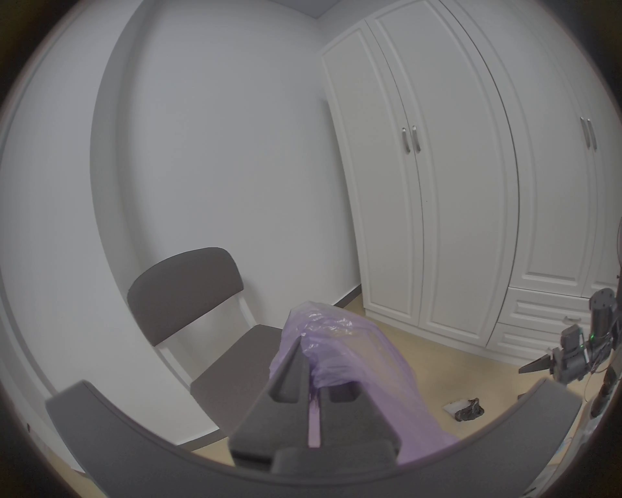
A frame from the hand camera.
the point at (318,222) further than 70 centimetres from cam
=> Yep.
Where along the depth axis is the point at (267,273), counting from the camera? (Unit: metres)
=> 0.883 metres.
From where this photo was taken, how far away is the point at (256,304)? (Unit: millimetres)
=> 854 millimetres.
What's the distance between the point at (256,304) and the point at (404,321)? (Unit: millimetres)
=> 872 millimetres.
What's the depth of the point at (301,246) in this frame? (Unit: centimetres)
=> 100.9 centimetres.
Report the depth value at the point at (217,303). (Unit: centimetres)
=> 52.4 centimetres.
